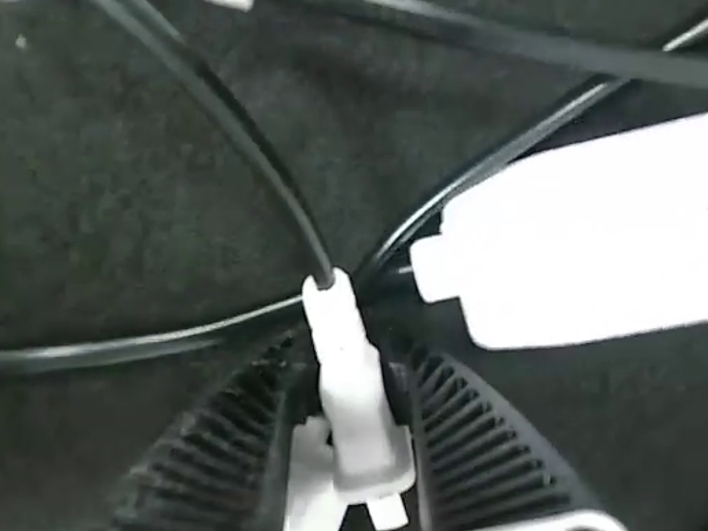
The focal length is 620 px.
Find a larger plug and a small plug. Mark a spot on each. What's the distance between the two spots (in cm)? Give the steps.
Larger plug: at (605, 240), depth ~ 10.4 cm
Small plug: at (361, 446), depth ~ 11.6 cm
Gap across the image ~ 5.6 cm
Depth gap = 11.6 - 10.4 = 1.2 cm
Total distance = sqrt(gap across the image**2 + depth gap**2) = sqrt(5.6**2 + 1.2**2) = 5.7 cm
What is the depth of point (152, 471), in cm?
8.8
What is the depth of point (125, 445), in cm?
13.6
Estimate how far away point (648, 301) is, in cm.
10.7
